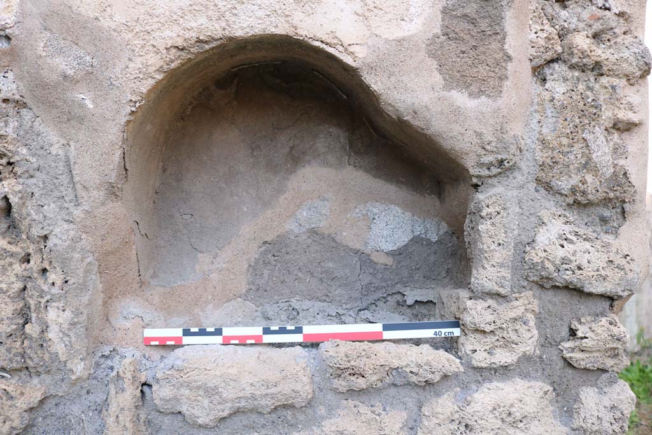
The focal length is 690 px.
Distance (the arched niche at [288, 189], the photographic scale bar at [299, 333]) - 194 millimetres.
width of the arched niche at [288, 189] - 476 millimetres.
est. length of the rough stone block at [230, 381] - 188 millimetres.
the photographic scale bar at [299, 333] span - 401 millimetres.
the arched niche at [288, 189] camera range - 937 millimetres.
range to the photographic scale bar at [299, 333] - 886 millimetres.
